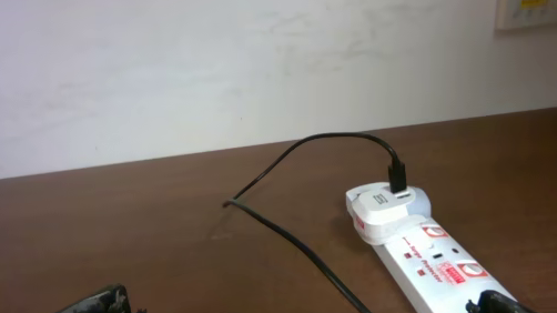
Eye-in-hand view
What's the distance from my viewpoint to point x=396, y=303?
Around 29.0 cm.
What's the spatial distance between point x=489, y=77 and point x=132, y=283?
Around 58.8 cm.
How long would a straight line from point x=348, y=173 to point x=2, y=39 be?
Around 55.8 cm.
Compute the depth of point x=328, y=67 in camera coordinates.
Around 57.3 cm.
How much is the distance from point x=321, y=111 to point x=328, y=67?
Around 7.4 cm.
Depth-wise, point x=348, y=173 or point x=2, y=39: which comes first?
Point x=348, y=173.
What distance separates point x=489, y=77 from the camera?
Around 56.4 cm.
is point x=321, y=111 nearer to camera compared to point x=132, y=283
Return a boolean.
False
